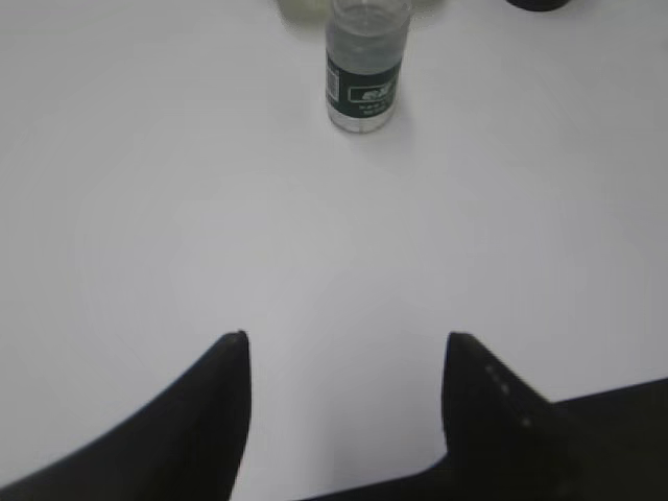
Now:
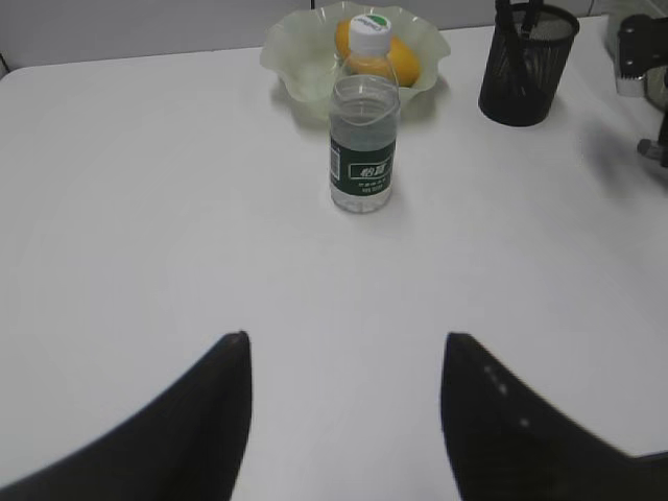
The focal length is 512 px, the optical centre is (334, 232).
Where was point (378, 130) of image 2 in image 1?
[383, 47]
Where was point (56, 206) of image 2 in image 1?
[23, 133]
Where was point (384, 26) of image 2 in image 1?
out of view
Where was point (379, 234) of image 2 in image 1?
[382, 159]
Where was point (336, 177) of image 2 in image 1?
[334, 99]
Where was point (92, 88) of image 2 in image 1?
out of view
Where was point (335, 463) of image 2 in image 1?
[343, 411]
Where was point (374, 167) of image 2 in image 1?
[377, 90]
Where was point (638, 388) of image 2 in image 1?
[640, 326]
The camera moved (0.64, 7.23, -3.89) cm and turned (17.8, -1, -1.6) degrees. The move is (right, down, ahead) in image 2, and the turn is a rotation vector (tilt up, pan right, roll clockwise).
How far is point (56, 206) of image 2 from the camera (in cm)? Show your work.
In image 1: (23, 133)
Lens distortion: small
With the camera's turn undone = (23, 133) rotated by (-17.8, 1, 1.6) degrees = (40, 285)
Shift in y = 285 - 206 = 79 px
Pixels from centre = 285 - 232 = 53 px
Depth = (focal length * move down - pixels from centre * move ahead) / shift = (512 * 7.23 - 53 * (-3.89)) / 79 = (3701.76 - (-206.17)) / 79 = 3907.93 / 79 = 49.5 cm
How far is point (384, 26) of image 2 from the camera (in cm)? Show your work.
In image 1: out of view, so can't triangulate
Estimated depth: about 37.1 cm
